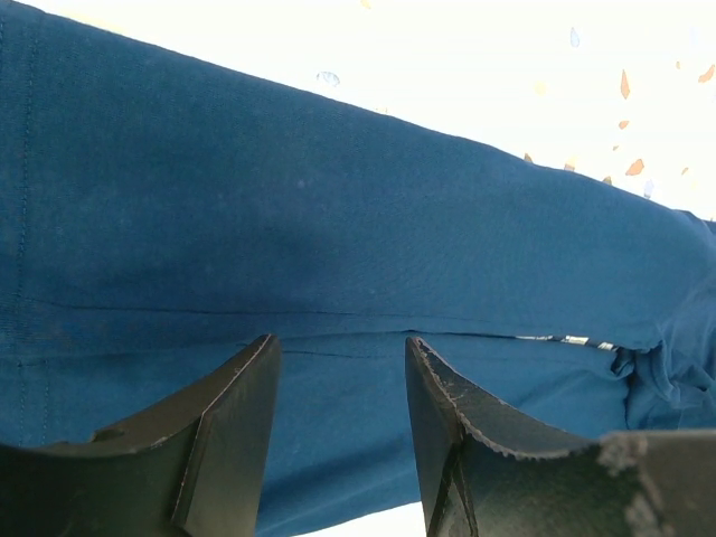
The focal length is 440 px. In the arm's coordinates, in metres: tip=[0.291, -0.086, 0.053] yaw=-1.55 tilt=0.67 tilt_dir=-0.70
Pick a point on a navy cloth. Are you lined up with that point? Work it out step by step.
Navy cloth: at (197, 207)
Where the gripper would land if lowered straight down: (301, 303)
Error right in the image ≈ -0.036 m
Error up in the image ≈ 0.044 m
Image right, in the arm's axes = (cos(yaw), sin(yaw)) = (cos(-1.55), sin(-1.55)) = (0.021, -1.000)
Image up, in the arm's axes = (-sin(yaw), cos(yaw)) = (1.000, 0.021)
Move = error right * image right + error up * image up = -0.036 * (0.021, -1.000) + 0.044 * (1.000, 0.021) = (0.043, 0.037) m
New position = tip + move = (0.291, -0.086) + (0.043, 0.037) = (0.334, -0.049) m
Distance to move = sqrt(0.043^2 + 0.037^2) = 0.057 m
Lined up (within 0.02 m)? 0.057 >= 0.02, so no
